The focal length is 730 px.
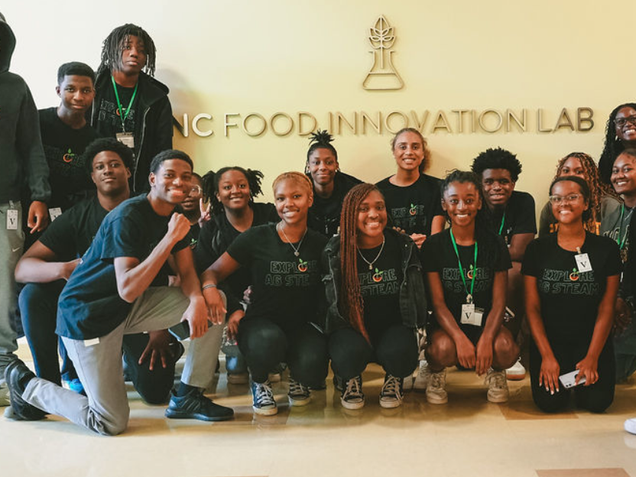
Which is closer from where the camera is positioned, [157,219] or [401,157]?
[157,219]

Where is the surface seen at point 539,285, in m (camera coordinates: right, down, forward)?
(1.07, 0.23, 3.49)

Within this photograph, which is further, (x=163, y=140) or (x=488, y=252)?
(x=163, y=140)

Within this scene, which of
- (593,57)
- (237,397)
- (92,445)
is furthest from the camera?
(593,57)

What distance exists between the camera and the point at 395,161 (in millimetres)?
4785

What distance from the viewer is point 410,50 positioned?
15.5 ft

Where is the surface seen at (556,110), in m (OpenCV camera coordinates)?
(1.56, -0.84, 4.65)

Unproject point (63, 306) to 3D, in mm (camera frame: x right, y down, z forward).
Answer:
(-1116, 295, 3365)

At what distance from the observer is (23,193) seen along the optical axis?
12.9ft

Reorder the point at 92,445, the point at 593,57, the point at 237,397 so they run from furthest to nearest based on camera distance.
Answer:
1. the point at 593,57
2. the point at 237,397
3. the point at 92,445

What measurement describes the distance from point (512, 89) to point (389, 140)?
873 millimetres

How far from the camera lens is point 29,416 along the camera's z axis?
356cm

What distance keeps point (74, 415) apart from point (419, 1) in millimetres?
3173

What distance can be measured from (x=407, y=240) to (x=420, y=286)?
0.24 m

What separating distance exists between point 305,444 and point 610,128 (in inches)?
112

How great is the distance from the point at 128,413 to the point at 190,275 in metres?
0.66

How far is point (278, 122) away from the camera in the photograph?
482 cm

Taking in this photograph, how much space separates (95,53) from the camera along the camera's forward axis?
487cm

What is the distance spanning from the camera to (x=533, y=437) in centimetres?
303

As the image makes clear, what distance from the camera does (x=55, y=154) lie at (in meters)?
4.18

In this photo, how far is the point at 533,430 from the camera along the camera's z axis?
10.3 ft

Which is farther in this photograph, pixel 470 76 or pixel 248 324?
pixel 470 76

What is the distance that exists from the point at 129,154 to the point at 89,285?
33.4 inches
